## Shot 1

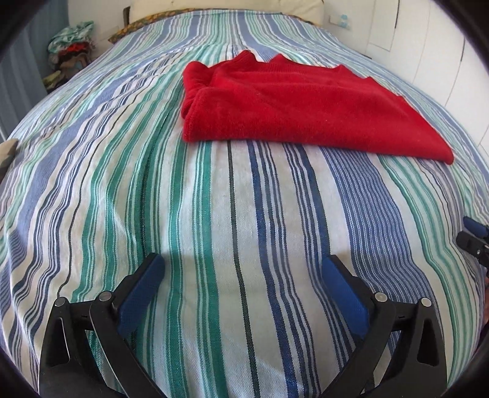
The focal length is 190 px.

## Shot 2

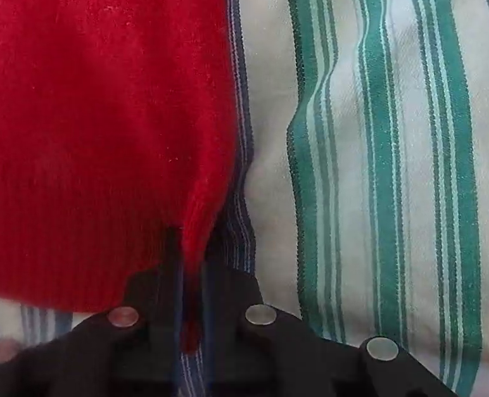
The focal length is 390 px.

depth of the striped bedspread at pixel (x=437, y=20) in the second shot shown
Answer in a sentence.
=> The camera's distance to the striped bedspread at pixel (x=437, y=20) in the second shot shown comes out to 87 millimetres.
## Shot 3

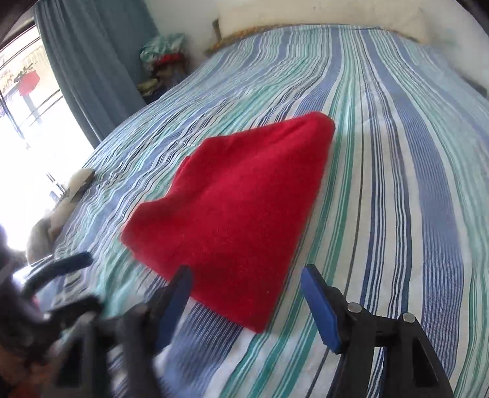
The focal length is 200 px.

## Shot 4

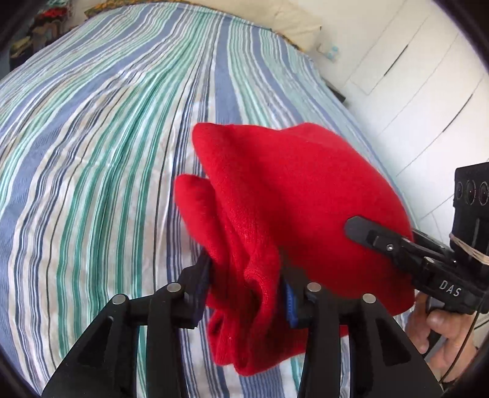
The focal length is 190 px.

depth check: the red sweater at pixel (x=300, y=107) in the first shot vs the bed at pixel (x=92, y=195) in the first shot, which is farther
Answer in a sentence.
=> Of the red sweater at pixel (x=300, y=107) in the first shot and the bed at pixel (x=92, y=195) in the first shot, the one farther from the camera is the red sweater.
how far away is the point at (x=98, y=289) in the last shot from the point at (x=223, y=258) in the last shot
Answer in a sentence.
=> Measured in 3D, the distance from the point at (x=223, y=258) in the last shot to the point at (x=98, y=289) in the last shot is 138 millimetres.
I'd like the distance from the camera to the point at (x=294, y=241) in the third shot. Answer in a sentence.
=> Seen from the camera, the point at (x=294, y=241) in the third shot lies at a depth of 158 millimetres.
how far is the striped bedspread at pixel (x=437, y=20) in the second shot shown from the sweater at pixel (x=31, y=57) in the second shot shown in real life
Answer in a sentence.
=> The vector from the sweater at pixel (x=31, y=57) in the second shot shown to the striped bedspread at pixel (x=437, y=20) in the second shot shown has a length of 122 millimetres.
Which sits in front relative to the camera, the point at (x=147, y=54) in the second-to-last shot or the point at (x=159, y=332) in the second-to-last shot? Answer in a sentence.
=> Measured from the camera, the closer of the point at (x=147, y=54) in the second-to-last shot and the point at (x=159, y=332) in the second-to-last shot is the point at (x=159, y=332) in the second-to-last shot.
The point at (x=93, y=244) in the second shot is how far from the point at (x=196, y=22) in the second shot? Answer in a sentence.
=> The direct distance between the point at (x=196, y=22) in the second shot and the point at (x=93, y=244) in the second shot works out to 70 millimetres.
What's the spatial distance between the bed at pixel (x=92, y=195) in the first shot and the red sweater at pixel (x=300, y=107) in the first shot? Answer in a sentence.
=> A string stretched from the bed at pixel (x=92, y=195) in the first shot to the red sweater at pixel (x=300, y=107) in the first shot would measure 186 millimetres.
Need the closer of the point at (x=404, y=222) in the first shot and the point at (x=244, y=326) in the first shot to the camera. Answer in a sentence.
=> Of the point at (x=404, y=222) in the first shot and the point at (x=244, y=326) in the first shot, the shallower in depth is the point at (x=244, y=326) in the first shot.
